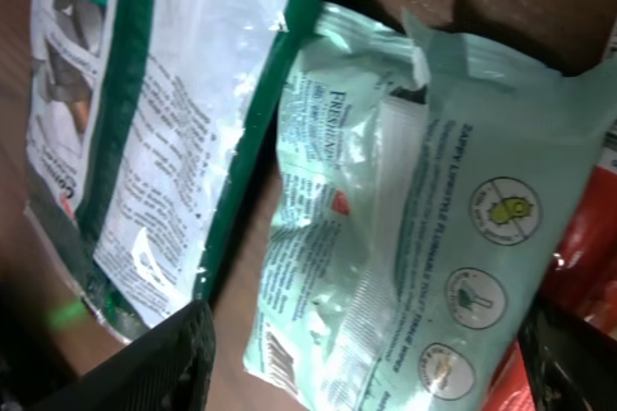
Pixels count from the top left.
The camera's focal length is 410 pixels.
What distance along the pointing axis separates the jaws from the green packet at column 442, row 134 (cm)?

approx. 0.7 cm

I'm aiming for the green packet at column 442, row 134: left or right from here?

right

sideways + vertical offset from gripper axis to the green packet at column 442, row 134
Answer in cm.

1.7 cm to the right, 4.6 cm up

